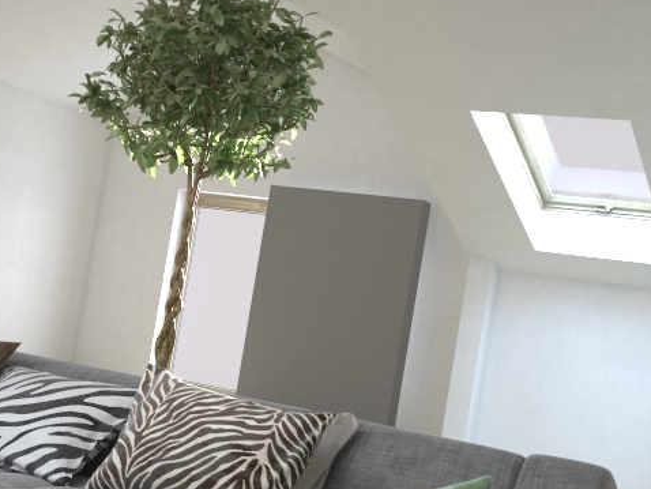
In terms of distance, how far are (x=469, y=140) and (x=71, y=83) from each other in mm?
5056

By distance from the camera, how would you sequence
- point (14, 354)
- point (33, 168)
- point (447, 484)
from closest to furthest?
point (447, 484), point (14, 354), point (33, 168)

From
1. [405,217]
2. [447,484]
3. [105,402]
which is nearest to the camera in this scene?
[447,484]

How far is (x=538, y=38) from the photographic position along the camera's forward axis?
22.9ft

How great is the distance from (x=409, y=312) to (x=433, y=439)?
7917 millimetres

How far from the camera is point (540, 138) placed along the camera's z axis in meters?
8.65

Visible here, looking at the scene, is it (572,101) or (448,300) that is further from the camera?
(448,300)

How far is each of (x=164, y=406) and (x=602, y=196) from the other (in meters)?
6.70

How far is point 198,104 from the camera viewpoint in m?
3.62

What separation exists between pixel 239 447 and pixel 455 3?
4.69m

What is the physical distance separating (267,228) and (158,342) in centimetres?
771

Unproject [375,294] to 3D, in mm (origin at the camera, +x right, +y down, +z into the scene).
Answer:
(451, 460, 10950)

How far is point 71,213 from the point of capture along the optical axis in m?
12.6

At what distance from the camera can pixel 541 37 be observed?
6958mm

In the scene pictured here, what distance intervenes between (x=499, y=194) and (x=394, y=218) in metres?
2.32

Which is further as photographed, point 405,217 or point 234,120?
point 405,217

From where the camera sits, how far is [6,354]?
348 cm

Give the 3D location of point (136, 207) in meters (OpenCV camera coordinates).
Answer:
(-1.98, -0.38, 12.73)

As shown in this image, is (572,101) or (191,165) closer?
(191,165)

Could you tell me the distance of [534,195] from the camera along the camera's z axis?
30.1ft

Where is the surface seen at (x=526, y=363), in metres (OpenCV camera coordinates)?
(1.61, 0.95, 9.66)

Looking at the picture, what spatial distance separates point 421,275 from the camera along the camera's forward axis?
438 inches

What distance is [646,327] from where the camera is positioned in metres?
9.26
